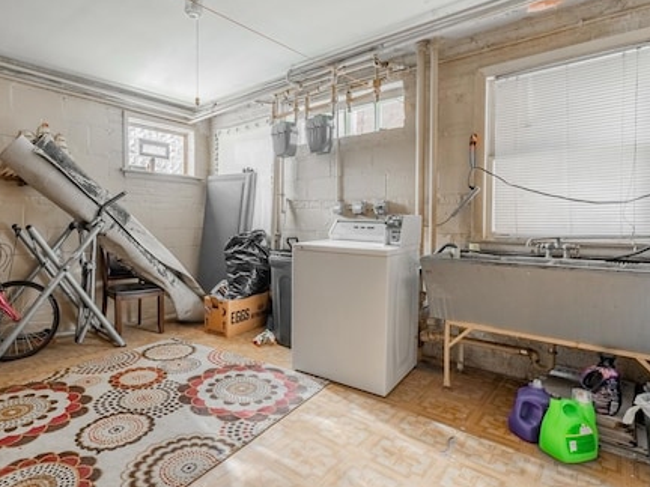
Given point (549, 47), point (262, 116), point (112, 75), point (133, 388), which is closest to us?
point (133, 388)

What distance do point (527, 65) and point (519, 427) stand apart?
240cm

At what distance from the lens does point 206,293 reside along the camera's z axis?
432cm

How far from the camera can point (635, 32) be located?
266 centimetres

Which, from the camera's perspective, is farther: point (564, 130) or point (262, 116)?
point (262, 116)

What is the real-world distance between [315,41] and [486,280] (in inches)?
88.2

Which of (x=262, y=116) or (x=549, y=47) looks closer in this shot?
(x=549, y=47)

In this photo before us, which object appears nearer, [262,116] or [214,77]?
[214,77]

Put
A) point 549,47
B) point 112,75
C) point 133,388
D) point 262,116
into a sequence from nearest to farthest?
point 133,388 → point 549,47 → point 112,75 → point 262,116

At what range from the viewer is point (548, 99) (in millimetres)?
2965

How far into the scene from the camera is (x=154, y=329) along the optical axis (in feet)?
12.5

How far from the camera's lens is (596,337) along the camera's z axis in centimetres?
231

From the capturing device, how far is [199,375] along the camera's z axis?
2744mm

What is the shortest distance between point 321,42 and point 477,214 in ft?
6.13

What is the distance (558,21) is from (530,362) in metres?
2.38

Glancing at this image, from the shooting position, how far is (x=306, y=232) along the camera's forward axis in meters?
4.09

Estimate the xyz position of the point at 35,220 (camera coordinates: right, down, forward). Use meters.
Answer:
(-2.79, -0.22, 3.27)

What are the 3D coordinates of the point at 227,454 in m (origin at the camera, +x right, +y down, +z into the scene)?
(-0.50, 1.05, 1.88)

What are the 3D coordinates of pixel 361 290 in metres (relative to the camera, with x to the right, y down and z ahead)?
(0.22, 0.31, 2.64)

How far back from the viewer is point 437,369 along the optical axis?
320 cm

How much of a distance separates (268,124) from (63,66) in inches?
84.2

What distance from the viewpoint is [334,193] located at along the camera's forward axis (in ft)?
12.6

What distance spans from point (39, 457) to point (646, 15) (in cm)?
424
